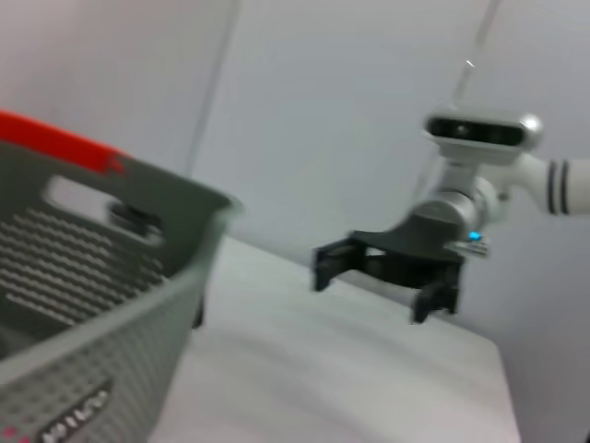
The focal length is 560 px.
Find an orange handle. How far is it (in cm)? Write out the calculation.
Pixel: (28, 133)
Opposite edges: (55, 157), (64, 131)
Size in pixels = √((64 - 55)² + (157 - 131)²) = 28 px
Physical size ≈ 2.3 cm
Depth = focal length × physical size / size in pixels = 560 × 2.3 / 28 = 46.0 cm
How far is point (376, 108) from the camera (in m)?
0.879
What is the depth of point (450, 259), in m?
0.442
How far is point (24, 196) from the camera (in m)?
0.470
